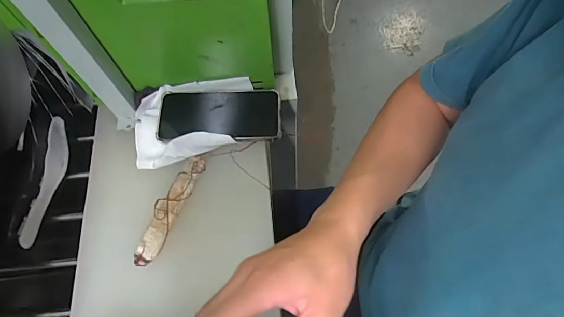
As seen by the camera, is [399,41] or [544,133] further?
[399,41]

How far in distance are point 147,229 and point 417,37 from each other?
1422mm

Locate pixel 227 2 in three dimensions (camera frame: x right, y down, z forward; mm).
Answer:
(-56, -162, 371)

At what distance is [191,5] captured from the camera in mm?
369

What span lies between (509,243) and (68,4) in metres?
0.434

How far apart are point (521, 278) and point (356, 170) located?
16.6cm

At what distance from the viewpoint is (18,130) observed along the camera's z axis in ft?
1.760

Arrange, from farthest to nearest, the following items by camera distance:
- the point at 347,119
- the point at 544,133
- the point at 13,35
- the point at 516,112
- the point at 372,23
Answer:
1. the point at 372,23
2. the point at 347,119
3. the point at 13,35
4. the point at 516,112
5. the point at 544,133

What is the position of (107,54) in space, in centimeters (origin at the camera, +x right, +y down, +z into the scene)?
(-20.8, -12.4, 42.6)

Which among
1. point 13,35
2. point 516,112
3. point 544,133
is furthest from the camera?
point 13,35

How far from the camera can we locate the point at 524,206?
22.7cm

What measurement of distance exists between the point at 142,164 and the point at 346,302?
0.322 meters

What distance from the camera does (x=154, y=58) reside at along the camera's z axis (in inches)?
17.52

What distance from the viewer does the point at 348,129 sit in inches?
53.85

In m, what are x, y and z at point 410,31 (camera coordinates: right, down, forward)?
(0.540, -0.535, 1.507)

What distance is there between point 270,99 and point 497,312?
364 mm

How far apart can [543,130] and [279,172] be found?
2.072 ft

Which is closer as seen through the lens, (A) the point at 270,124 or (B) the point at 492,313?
(B) the point at 492,313

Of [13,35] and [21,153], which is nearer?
[13,35]

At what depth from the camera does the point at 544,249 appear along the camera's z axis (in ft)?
0.702

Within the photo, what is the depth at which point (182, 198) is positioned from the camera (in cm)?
44.5

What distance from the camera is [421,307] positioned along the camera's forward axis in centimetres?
32.9

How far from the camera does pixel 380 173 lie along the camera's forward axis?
1.126ft
